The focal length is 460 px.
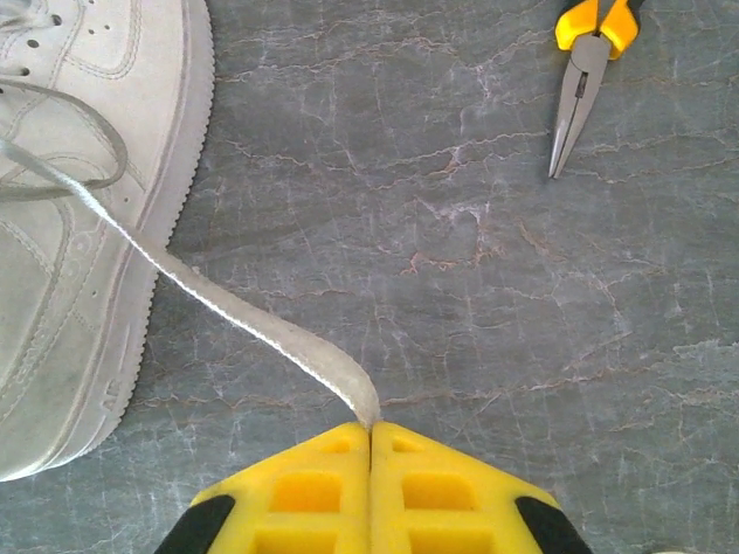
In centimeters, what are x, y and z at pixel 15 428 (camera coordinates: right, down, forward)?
(-14.5, 6.2, 18.7)

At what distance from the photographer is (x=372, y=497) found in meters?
0.065

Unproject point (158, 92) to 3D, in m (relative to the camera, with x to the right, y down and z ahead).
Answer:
(-0.102, -0.089, 0.220)

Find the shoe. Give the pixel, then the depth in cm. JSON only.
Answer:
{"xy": [77, 232], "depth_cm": 19.4}

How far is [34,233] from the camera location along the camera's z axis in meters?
0.180

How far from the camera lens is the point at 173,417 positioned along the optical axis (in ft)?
0.777

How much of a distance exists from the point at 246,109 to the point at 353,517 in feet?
0.751

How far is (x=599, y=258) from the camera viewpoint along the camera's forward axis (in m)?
0.218

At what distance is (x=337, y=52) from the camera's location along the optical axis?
9.46 inches

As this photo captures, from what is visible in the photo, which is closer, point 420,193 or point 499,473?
point 499,473

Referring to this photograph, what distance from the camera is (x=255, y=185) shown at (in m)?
0.240

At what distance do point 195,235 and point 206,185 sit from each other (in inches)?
1.08

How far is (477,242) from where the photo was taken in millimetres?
225

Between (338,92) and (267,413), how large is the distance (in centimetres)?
16.9

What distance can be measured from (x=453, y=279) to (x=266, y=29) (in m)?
0.168

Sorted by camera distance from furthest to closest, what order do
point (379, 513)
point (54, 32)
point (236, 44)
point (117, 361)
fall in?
1. point (236, 44)
2. point (117, 361)
3. point (54, 32)
4. point (379, 513)

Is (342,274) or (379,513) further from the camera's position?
(342,274)

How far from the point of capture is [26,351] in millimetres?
184
